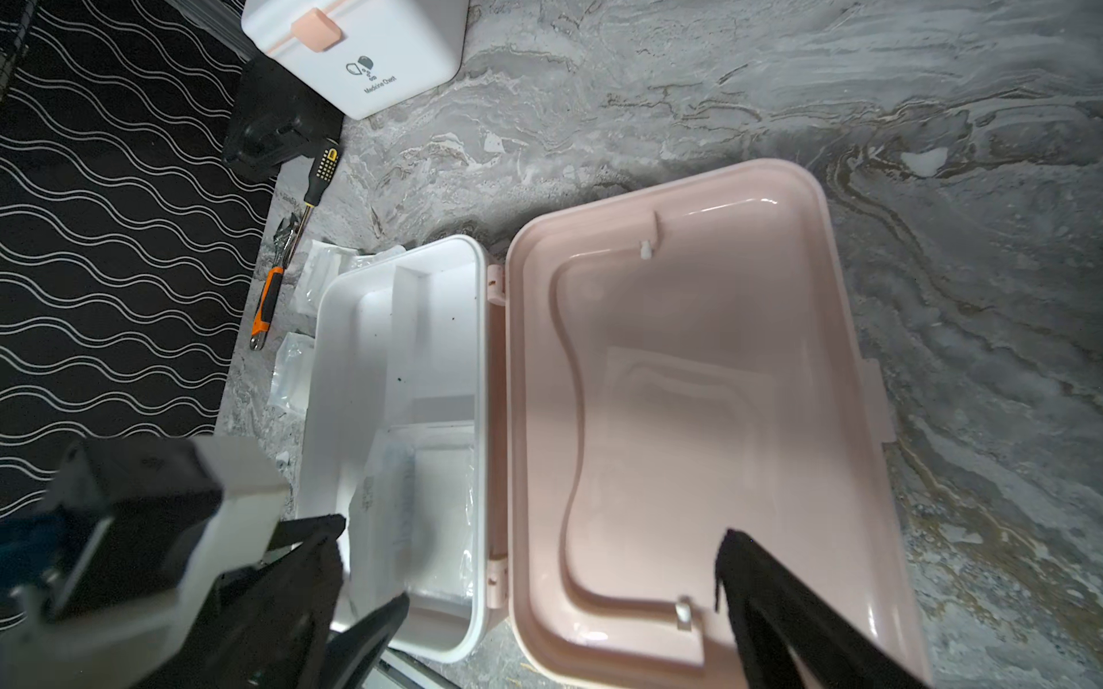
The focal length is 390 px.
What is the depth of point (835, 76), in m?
0.280
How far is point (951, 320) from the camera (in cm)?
22.3
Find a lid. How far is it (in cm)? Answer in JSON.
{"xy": [698, 417], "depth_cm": 19.7}
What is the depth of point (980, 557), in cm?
19.9
